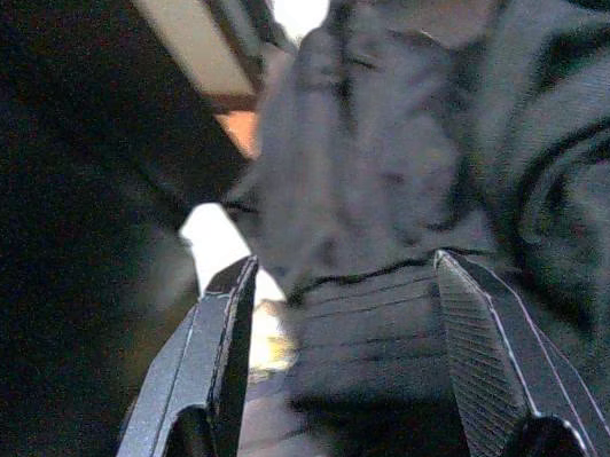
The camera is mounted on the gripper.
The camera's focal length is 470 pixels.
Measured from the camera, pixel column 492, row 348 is 8.1 centimetres away.
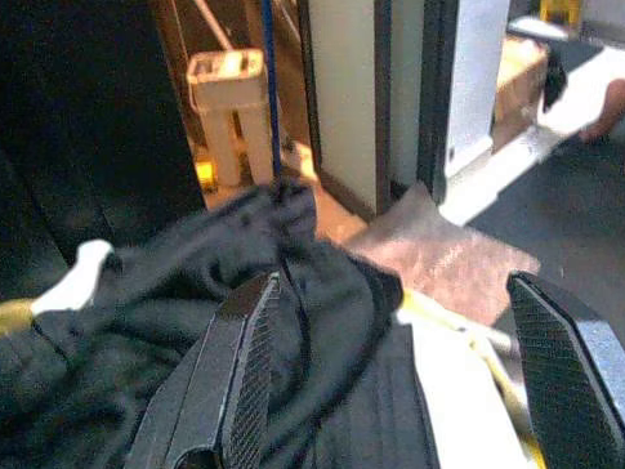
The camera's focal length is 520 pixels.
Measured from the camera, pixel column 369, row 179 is 104.3 centimetres away.
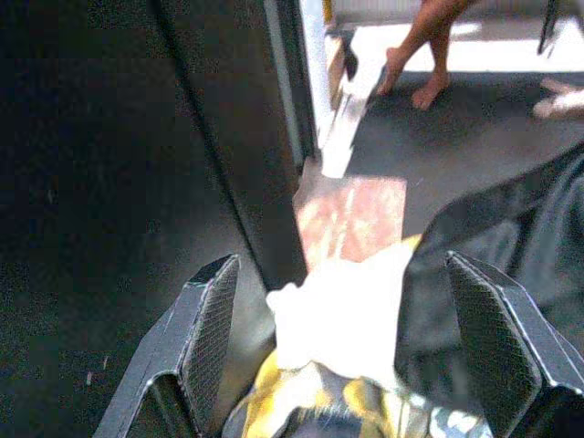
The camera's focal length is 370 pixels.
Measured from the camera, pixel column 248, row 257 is 31.4 centimetres away.
